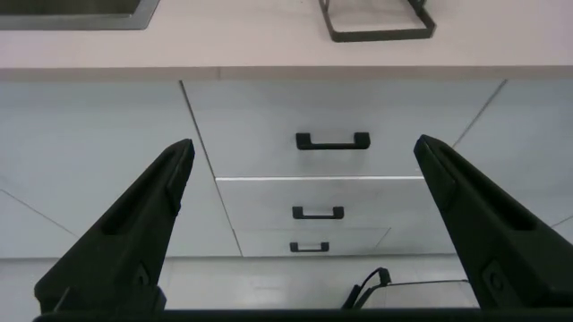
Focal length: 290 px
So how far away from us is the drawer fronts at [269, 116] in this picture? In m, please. 0.345 m
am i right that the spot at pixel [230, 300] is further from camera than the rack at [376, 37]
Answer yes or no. yes
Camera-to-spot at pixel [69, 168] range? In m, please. 0.428 m
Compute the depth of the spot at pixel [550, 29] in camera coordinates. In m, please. 0.336 m
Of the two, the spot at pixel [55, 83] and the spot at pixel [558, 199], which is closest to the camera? the spot at pixel [55, 83]
